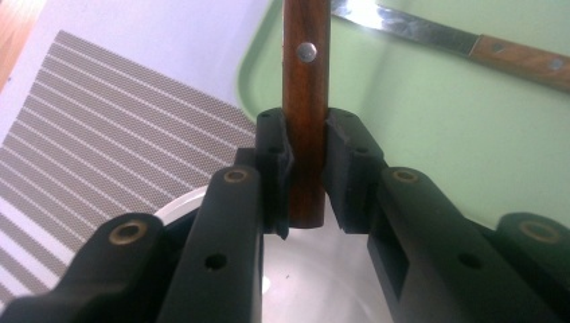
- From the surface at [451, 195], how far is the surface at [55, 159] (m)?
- ~0.290 meters.
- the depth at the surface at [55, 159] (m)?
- ~0.237 meters.
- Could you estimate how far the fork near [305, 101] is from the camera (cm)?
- ~9.8 centimeters.
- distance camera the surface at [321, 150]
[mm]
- ~103 millimeters.
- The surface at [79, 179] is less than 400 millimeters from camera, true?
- Yep.
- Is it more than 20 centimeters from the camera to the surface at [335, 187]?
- Nope.
